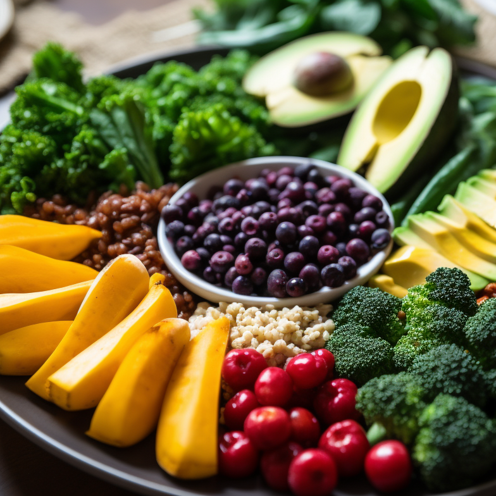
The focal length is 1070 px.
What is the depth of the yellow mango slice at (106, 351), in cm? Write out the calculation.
Edge pixels: (56, 404), (173, 301)
True size ~ 6.5 cm
Size in the image = sqrt((173 - 56)**2 + (404 - 301)**2) = 156 px
Distance from the camera = focal length * true size / size in the image = 1070 * 6.5 / 156 = 44.6 cm
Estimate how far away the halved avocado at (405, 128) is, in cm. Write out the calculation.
Edge pixels: (446, 50), (354, 170)
True size ~ 7.9 cm
Size in the image = sqrt((446 - 354)**2 + (170 - 50)**2) = 151 px
Distance from the camera = focal length * true size / size in the image = 1070 * 7.9 / 151 = 56.0 cm
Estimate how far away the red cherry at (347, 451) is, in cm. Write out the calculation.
Edge pixels: (329, 426), (361, 469)
True size ~ 2.2 cm
Size in the image = sqrt((361 - 329)**2 + (469 - 426)**2) = 54 px
Distance from the camera = focal length * true size / size in the image = 1070 * 2.2 / 54 = 43.6 cm
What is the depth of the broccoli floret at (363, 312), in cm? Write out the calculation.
Edge pixels: (336, 309), (404, 332)
True size ~ 3.2 cm
Size in the image = sqrt((404 - 336)**2 + (332 - 309)**2) = 72 px
Distance from the camera = focal length * true size / size in the image = 1070 * 3.2 / 72 = 47.6 cm
